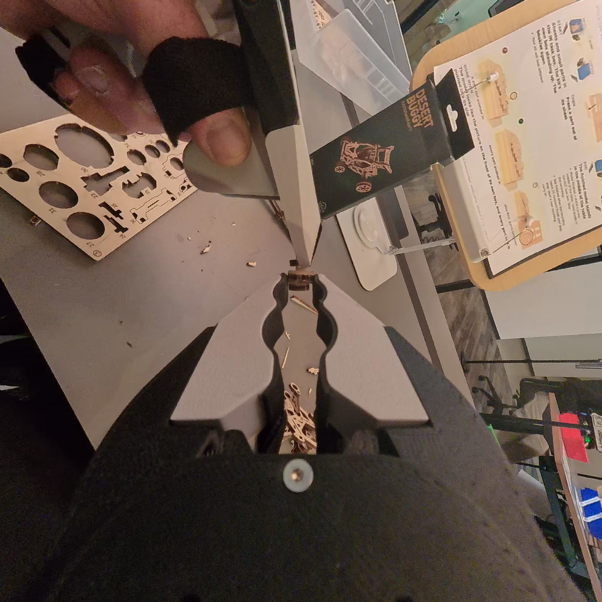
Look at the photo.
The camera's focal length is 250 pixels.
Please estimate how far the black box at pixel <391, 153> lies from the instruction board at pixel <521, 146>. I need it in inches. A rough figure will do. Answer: Around 7 in
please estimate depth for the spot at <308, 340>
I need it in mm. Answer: Around 333 mm
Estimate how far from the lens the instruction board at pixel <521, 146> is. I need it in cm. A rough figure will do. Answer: Around 34 cm
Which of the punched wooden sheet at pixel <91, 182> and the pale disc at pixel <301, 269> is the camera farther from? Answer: The punched wooden sheet
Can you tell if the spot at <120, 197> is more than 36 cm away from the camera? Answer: No
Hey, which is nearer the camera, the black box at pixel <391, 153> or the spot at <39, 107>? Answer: The spot at <39, 107>
